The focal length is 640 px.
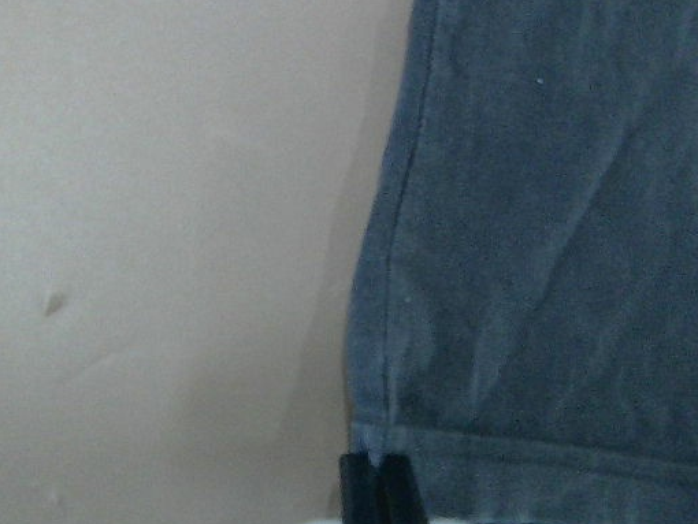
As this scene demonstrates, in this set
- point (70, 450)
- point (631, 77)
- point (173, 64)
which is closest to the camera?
point (70, 450)

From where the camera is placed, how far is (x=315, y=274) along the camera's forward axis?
0.147 m

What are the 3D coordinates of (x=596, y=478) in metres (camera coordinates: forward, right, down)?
(0.161, 0.062, 0.054)

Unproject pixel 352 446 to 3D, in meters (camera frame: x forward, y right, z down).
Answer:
(0.145, 0.001, 0.042)

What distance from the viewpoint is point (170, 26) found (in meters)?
0.146

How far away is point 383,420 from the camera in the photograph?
0.148 meters

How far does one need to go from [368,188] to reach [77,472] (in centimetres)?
8.9

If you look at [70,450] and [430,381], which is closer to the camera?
[70,450]

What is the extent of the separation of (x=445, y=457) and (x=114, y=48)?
0.121 m

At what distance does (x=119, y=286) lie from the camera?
132 mm

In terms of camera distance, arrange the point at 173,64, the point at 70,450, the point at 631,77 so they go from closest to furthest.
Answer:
the point at 70,450, the point at 173,64, the point at 631,77

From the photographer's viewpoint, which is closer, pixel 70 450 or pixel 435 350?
pixel 70 450

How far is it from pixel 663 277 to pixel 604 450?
50 mm

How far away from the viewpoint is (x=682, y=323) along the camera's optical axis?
0.175 metres

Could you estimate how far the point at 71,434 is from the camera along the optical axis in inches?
4.90

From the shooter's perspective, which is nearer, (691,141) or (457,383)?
(457,383)

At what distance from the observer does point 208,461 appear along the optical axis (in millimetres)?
132

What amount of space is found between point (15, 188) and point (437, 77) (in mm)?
102

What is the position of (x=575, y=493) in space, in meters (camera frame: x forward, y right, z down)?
(0.159, 0.056, 0.057)

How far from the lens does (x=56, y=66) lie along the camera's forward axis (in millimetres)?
136

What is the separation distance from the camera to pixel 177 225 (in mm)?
139

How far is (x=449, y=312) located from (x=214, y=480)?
2.64 inches

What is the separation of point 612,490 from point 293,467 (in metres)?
0.082
